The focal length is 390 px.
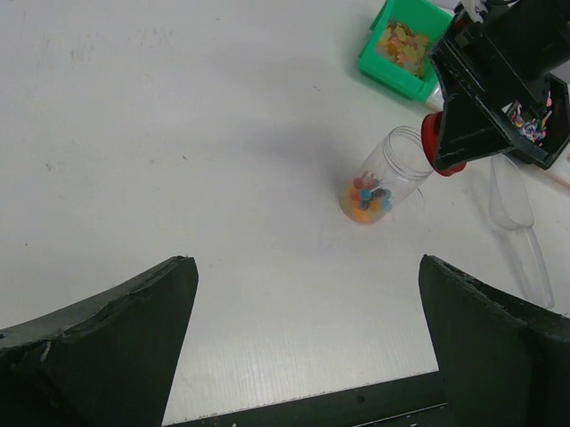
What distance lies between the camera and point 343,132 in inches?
21.72

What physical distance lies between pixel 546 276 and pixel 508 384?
556mm

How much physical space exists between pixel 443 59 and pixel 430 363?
324 mm

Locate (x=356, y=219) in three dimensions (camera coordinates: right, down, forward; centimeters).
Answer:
(9.0, 0.7, 47.8)

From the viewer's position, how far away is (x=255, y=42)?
585mm

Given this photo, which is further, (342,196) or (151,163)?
(342,196)

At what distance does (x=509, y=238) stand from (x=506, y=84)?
0.355 m

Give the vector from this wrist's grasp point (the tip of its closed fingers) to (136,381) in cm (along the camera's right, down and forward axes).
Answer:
(-4.6, 2.4, -4.8)

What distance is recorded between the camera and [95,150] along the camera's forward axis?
0.428 metres

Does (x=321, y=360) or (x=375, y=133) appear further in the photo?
(x=375, y=133)

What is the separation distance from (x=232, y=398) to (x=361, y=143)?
1.209ft

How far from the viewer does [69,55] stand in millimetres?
478

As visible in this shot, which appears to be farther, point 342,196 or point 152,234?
point 342,196

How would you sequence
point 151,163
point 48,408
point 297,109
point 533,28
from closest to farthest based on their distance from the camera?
point 48,408
point 533,28
point 151,163
point 297,109

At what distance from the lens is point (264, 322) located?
394mm

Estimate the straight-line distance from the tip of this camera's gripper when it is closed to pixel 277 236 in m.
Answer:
0.295

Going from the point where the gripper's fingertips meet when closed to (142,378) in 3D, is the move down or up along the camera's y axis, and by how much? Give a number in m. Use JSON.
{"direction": "down", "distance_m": 0.025}

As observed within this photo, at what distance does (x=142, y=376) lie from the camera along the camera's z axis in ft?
0.345

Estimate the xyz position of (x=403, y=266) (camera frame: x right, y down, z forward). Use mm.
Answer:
(149, 66, 475)

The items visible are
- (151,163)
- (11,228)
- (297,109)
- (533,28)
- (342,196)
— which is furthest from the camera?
(297,109)

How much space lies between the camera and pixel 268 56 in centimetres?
57.9

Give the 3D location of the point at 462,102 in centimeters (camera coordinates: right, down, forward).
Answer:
(14.1, -8.8, 29.8)

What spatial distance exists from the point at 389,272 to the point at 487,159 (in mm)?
307

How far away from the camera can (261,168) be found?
1.574 feet

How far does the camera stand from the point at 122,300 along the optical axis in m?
0.099

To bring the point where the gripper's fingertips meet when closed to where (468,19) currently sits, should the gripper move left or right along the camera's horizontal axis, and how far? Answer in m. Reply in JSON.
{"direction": "right", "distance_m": 0.125}

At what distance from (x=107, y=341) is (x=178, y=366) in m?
0.294
